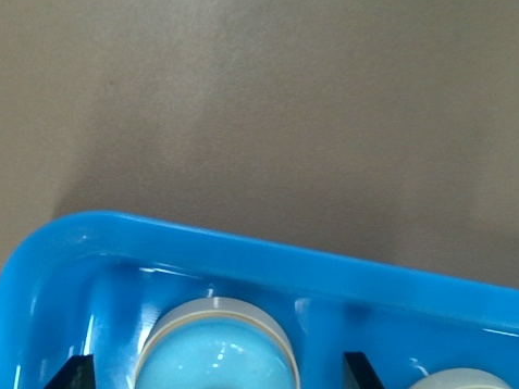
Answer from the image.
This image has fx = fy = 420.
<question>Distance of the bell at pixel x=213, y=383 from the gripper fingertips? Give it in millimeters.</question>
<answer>29 mm</answer>
